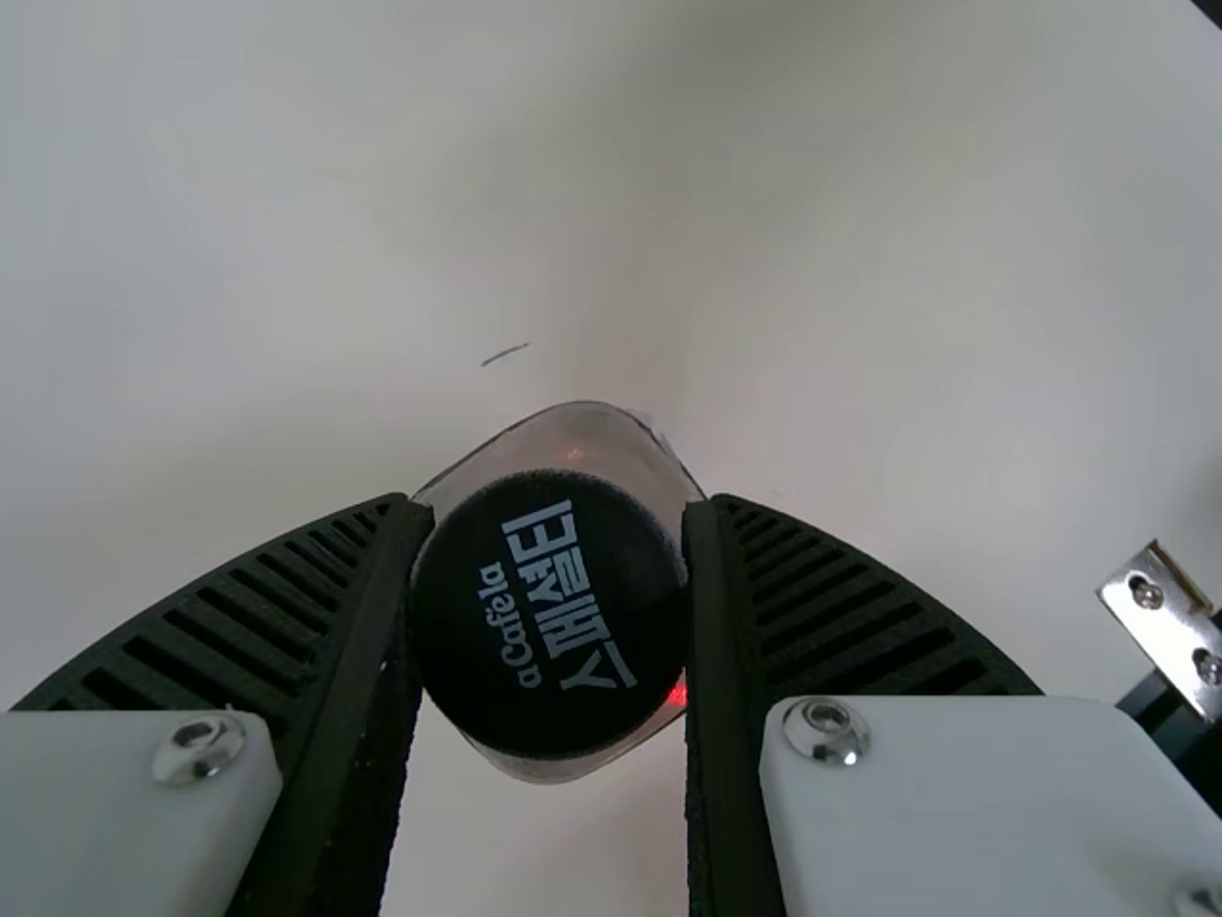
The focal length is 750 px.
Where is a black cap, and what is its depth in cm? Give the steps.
Location: (545, 606)
Edges: (547, 470), (547, 757)
Span in pixels = 757 - 470 = 287 px
Real span ~ 4.1 cm
Depth = focal length * real span / span in pixels = 750 * 4.1 / 287 = 10.7 cm
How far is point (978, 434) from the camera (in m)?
0.337
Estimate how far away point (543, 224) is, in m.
0.349
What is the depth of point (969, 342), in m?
0.346
